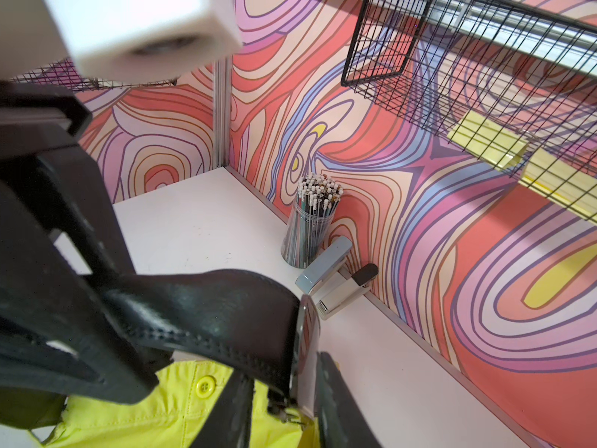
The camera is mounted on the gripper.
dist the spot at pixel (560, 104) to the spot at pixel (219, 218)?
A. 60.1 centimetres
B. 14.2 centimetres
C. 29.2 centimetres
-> A
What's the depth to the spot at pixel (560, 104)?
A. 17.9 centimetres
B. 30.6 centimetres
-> B
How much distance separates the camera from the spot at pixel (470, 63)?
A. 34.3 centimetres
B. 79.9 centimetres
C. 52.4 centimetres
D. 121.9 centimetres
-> A
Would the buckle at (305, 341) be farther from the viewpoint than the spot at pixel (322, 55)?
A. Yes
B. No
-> B
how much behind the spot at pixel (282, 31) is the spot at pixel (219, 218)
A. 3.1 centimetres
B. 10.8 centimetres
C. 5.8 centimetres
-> B
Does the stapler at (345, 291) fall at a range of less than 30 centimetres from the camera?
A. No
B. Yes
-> A
